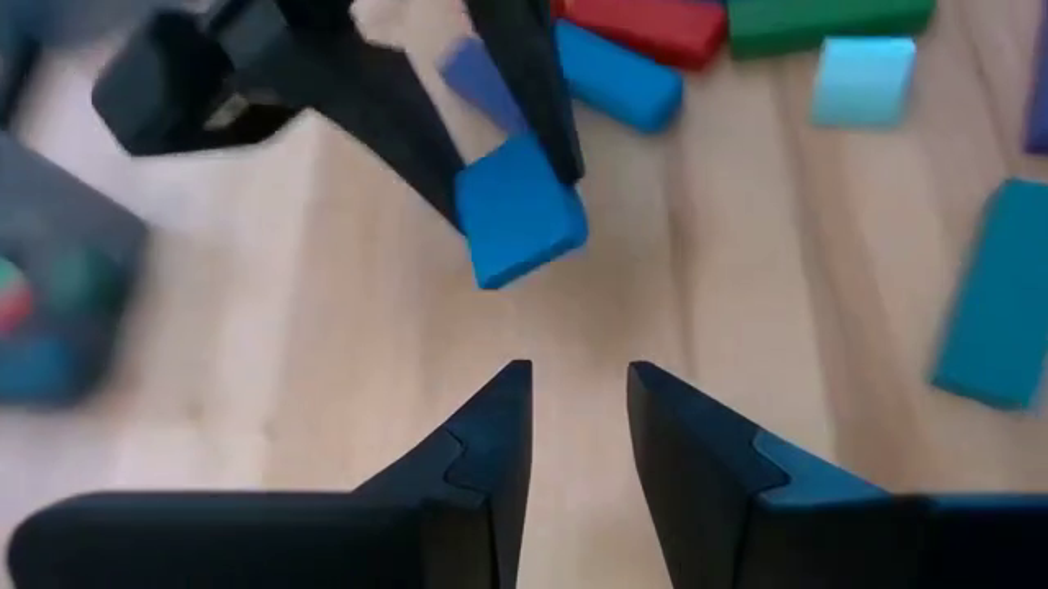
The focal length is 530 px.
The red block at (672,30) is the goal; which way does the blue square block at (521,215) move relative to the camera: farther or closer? farther
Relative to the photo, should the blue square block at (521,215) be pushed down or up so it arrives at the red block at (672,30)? up
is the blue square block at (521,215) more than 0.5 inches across yep
